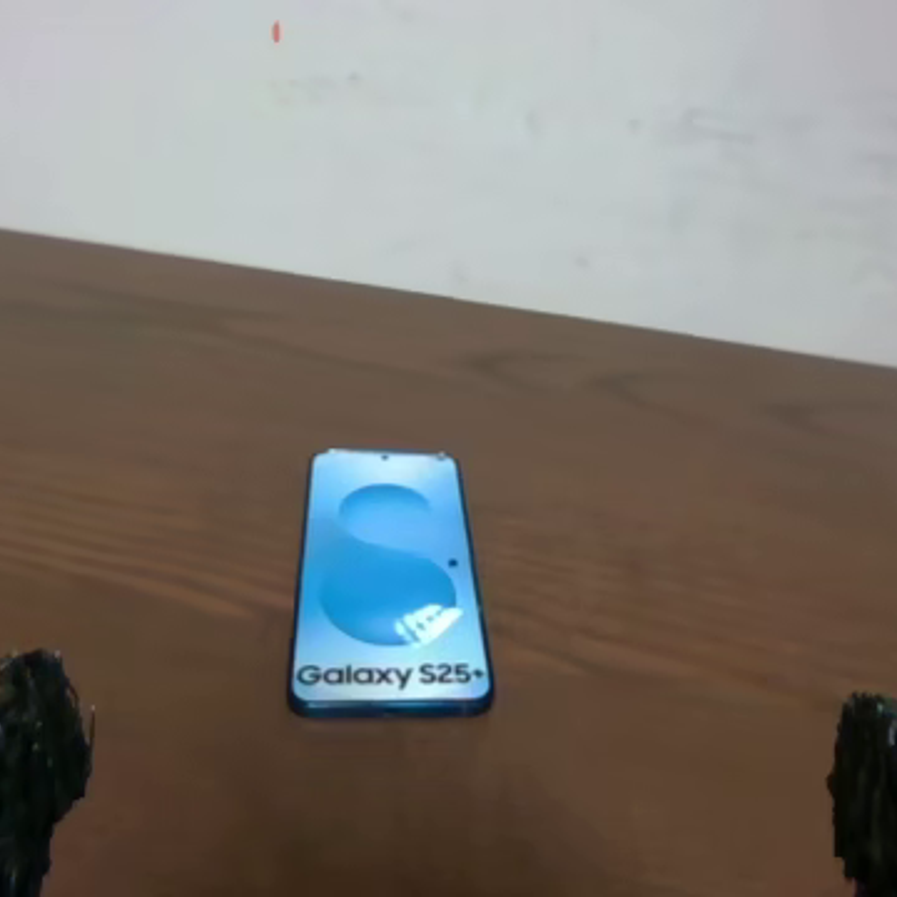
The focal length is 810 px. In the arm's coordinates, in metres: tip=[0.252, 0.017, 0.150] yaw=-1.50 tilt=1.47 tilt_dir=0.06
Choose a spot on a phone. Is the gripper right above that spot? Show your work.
Phone: pixel (389, 624)
Where the gripper would land: below the image
Gap right in the image ≈ -0.008 m
Gap up in the image ≈ 0.168 m
Image right, in the arm's axes = (cos(yaw), sin(yaw)) = (cos(-1.50), sin(-1.50)) = (0.071, -0.997)
Image up, in the arm's axes = (-sin(yaw), cos(yaw)) = (0.997, 0.071)
Move = gap right · image right + gap up · image up = -0.008 · (0.071, -0.997) + 0.168 · (0.997, 0.071) = (0.167, 0.020) m
New position = tip + move = (0.252, 0.017) + (0.167, 0.020) = (0.419, 0.037) m
Distance to move = √(0.167² + 0.020²) = 0.168 m
Lined up (within 0.02 m)? 0.168 ≥ 0.02, so no
